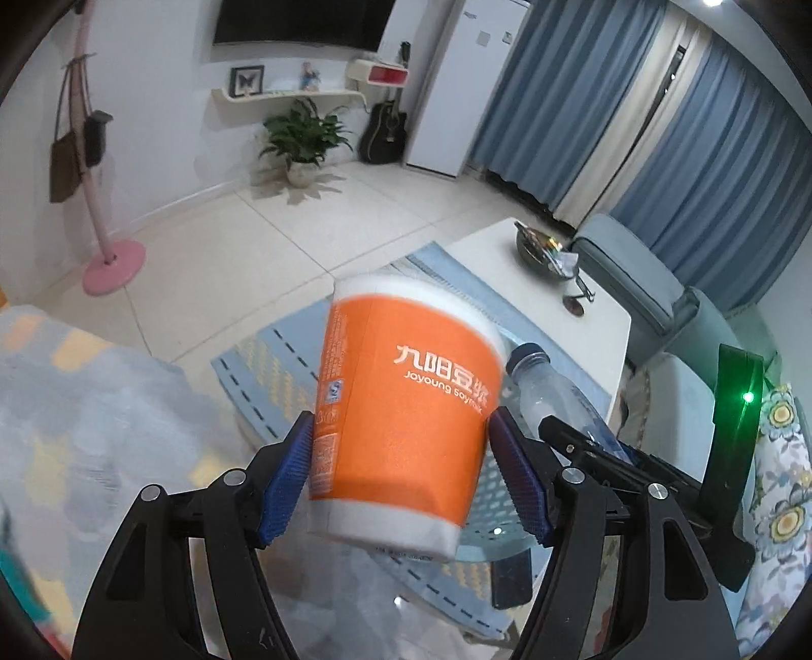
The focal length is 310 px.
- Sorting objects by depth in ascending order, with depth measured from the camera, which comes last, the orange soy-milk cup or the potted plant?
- The potted plant
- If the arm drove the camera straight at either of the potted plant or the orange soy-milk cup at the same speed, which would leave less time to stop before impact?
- The orange soy-milk cup
